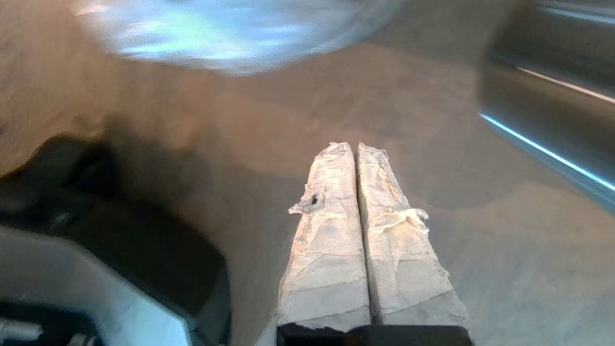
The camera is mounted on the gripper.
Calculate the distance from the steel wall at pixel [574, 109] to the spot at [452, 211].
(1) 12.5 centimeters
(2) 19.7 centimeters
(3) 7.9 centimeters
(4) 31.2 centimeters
4
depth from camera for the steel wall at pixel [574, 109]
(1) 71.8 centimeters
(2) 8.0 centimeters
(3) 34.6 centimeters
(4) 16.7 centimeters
3
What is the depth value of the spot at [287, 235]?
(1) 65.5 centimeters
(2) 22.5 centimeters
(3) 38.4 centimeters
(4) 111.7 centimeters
1
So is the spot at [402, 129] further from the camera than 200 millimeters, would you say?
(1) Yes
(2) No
1
